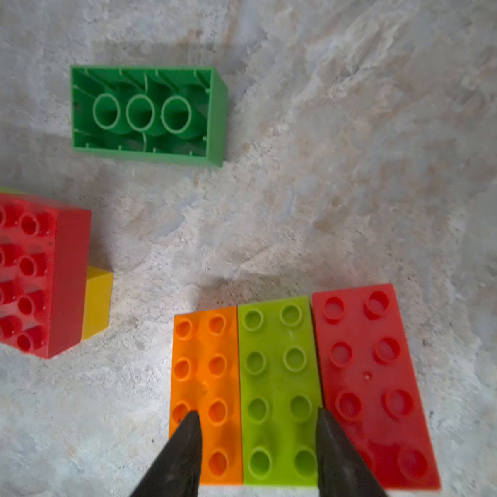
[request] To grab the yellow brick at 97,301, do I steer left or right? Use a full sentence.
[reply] In the photo, the yellow brick at 97,301 is found to the left of the gripper.
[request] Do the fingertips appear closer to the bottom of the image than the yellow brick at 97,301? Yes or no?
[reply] Yes.
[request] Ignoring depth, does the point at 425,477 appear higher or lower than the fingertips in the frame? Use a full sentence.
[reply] The point at 425,477 is lower in the frame.
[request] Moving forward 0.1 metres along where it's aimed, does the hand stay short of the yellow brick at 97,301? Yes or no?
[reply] No.
